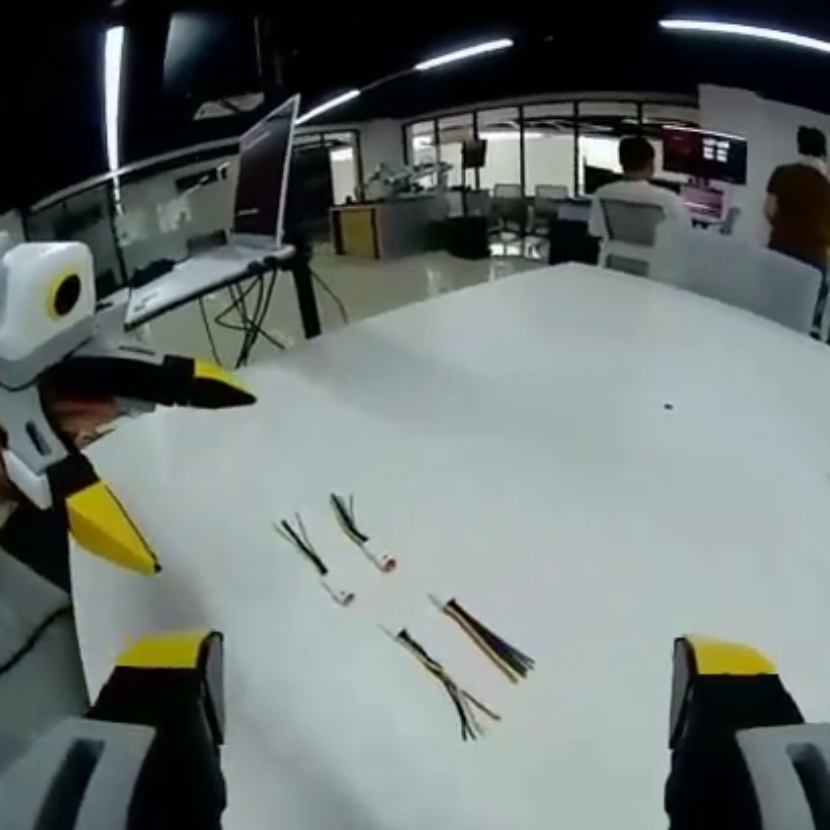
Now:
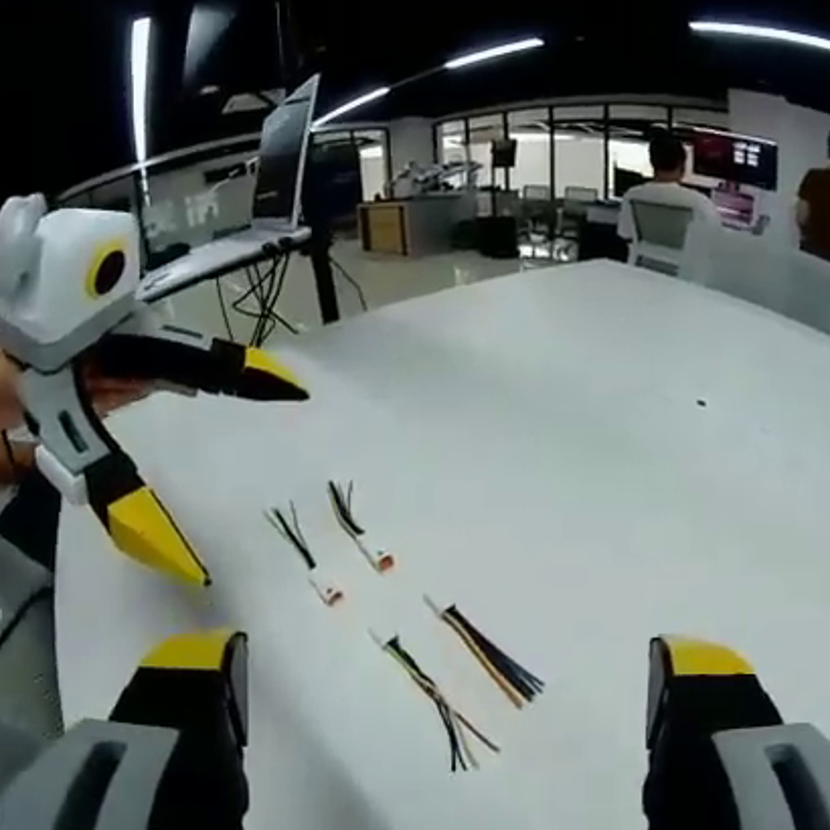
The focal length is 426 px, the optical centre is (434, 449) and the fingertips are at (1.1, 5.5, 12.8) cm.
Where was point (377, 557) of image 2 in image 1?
[382, 561]
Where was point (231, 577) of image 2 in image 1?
[245, 585]
